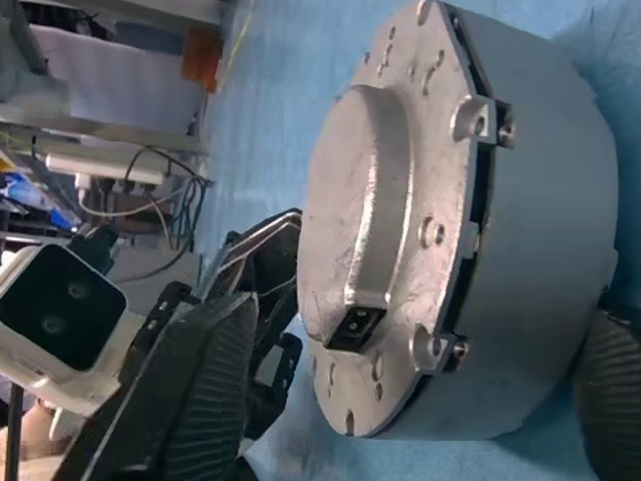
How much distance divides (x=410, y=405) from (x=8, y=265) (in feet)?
0.558

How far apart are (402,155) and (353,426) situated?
5.5 cm

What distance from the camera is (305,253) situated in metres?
0.126

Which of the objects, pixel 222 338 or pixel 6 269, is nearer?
pixel 222 338

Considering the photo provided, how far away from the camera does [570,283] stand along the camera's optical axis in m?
0.081

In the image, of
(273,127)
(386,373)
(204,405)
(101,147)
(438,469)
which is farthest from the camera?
(101,147)

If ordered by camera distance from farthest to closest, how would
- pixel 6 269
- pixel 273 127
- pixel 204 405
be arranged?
1. pixel 273 127
2. pixel 6 269
3. pixel 204 405

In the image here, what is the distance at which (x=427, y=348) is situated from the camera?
8.3cm

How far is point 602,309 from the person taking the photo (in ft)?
0.258

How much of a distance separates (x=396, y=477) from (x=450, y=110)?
127 millimetres

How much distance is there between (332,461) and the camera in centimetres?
21.5

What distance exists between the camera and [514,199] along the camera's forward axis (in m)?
0.078

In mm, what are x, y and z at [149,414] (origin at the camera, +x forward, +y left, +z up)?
(65, 21, -22)

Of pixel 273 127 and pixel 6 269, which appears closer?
pixel 6 269

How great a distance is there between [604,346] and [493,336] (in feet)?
0.054

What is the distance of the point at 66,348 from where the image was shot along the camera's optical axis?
0.640ft

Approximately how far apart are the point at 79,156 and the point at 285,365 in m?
0.863

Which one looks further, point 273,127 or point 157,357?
point 273,127

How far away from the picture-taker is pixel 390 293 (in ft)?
0.308

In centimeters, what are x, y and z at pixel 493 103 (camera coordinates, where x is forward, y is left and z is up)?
(8.0, -2.7, 2.1)

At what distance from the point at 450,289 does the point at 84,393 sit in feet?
0.552

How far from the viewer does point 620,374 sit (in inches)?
2.89

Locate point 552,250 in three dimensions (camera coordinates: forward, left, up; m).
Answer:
(0.080, -0.036, -0.002)
